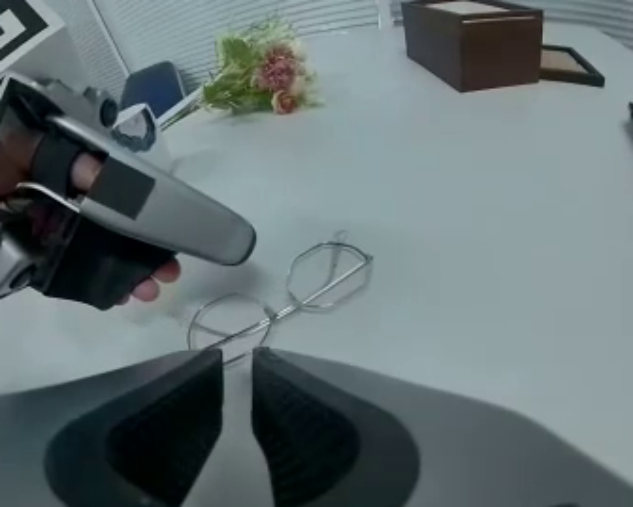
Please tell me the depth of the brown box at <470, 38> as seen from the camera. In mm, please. 276 mm
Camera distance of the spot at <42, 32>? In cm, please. 5.8 cm
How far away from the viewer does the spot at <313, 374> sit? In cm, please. 9.2 cm
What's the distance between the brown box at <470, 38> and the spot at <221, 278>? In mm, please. 375 mm
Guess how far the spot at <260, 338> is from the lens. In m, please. 0.168 m
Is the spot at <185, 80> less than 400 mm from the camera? no
